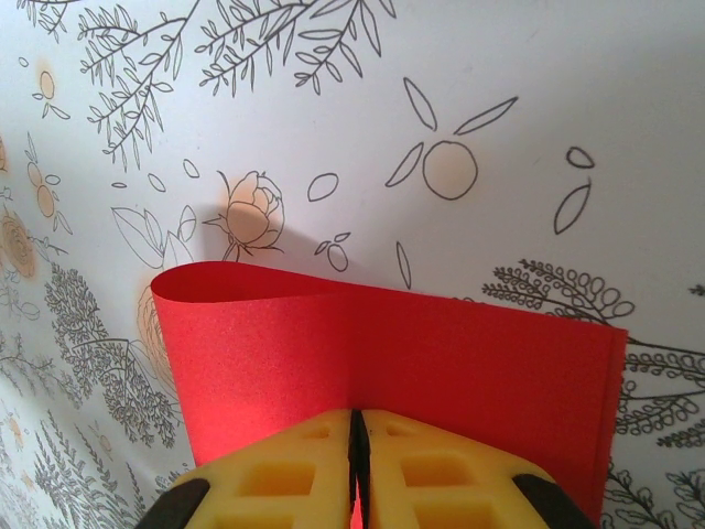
Question: What's the z-distance of the spot at (443, 470) from the camera?
Answer: Approximately 72 millimetres

Question: What's the camera's distance to the spot at (63, 323)?
Answer: Approximately 173 millimetres

Question: Distance of the spot at (219, 499) from the lens?
Answer: Approximately 58 millimetres

Question: Is it more than 100 millimetres from the camera to the spot at (476, 149)? Return a boolean.
Answer: False

Question: Now find how far the spot at (443, 470) is from the spot at (219, 499).
Answer: Approximately 36 millimetres

